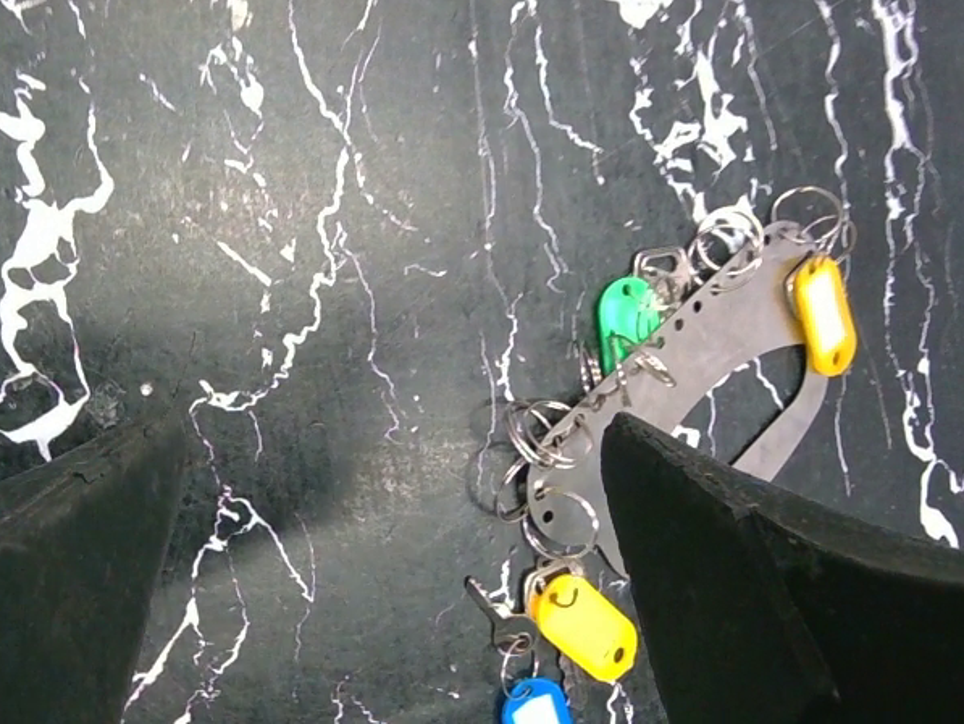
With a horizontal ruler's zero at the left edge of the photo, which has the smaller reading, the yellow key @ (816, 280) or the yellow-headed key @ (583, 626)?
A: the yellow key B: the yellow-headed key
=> B
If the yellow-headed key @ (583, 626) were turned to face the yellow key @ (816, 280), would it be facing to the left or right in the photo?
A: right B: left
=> A
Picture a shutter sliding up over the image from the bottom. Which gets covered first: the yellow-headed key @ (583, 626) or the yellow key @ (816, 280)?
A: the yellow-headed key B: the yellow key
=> A
